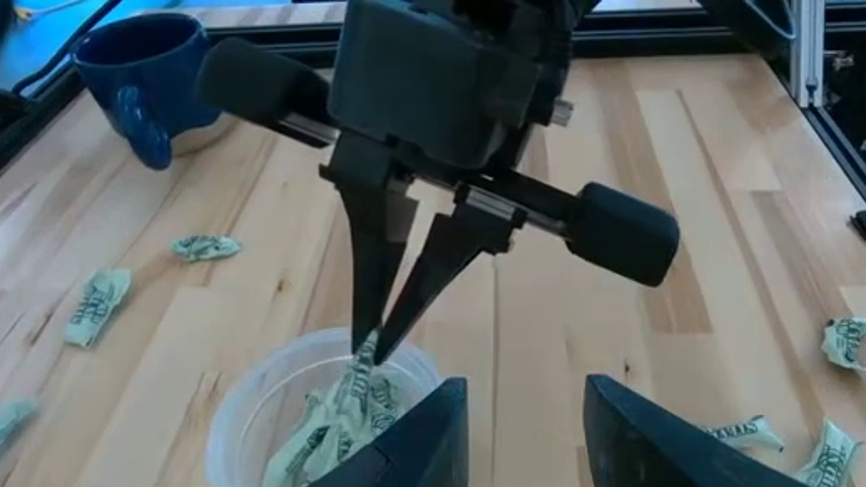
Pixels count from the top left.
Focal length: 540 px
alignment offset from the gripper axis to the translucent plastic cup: 118 millimeters left and 82 millimeters down
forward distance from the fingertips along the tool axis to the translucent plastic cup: 133 millimeters
